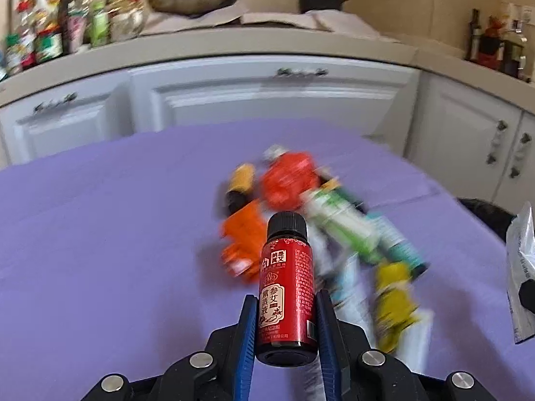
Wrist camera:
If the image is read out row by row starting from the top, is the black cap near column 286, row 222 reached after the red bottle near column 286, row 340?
no

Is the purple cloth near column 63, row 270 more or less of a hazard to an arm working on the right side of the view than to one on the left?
less

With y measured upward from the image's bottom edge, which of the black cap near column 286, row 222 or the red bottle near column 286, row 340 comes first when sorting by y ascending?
the red bottle

